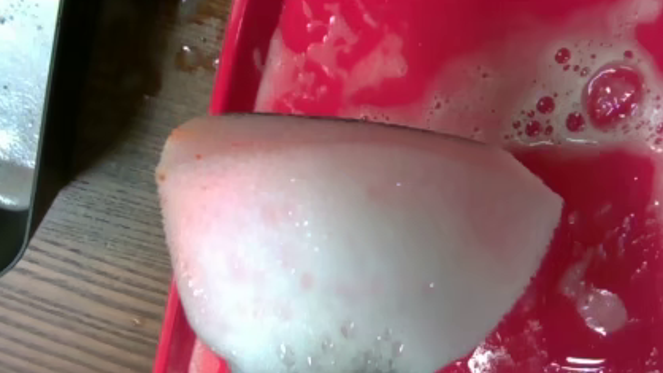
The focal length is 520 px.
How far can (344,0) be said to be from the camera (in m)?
0.160

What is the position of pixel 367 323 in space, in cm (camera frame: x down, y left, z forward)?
(2.0, -0.5, 7.7)

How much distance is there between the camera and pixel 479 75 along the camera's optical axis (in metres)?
0.170

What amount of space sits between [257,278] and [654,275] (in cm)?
18.8

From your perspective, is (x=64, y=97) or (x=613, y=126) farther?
(x=613, y=126)

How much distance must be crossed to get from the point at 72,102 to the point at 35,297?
0.290 ft

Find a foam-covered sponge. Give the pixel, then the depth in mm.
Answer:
(349,253), 78 mm

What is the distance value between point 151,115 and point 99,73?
0.069ft

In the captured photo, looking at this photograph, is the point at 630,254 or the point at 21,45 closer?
the point at 21,45

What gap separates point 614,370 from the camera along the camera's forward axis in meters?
0.220

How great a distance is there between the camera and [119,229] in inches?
7.52

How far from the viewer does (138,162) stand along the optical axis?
181 mm

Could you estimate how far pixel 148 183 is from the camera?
0.184m

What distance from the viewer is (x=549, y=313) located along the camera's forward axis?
207 mm

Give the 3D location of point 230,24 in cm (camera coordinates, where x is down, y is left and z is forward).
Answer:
(-4.7, 2.9, 15.0)

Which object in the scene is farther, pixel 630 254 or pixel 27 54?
pixel 630 254

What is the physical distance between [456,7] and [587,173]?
78 millimetres

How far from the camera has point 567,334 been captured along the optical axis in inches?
8.33
